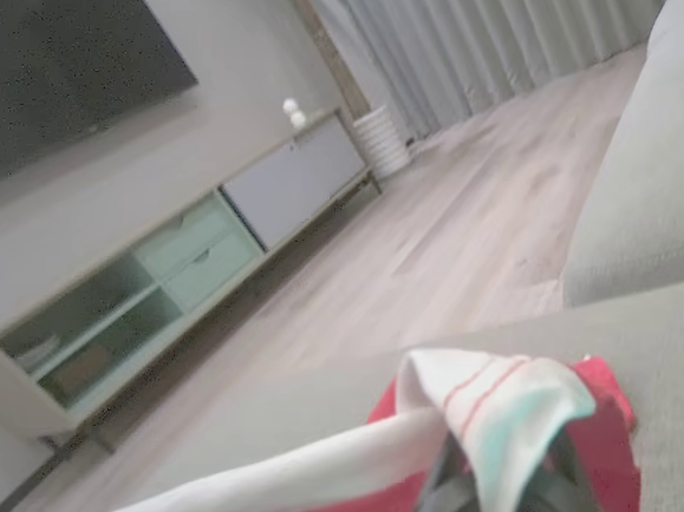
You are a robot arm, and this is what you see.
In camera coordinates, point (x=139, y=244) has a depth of 2.34 m.
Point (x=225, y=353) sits 2.34 m from the camera.
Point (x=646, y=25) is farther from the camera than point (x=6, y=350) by 1.16 m.
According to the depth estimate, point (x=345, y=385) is 0.57 m from the camera.
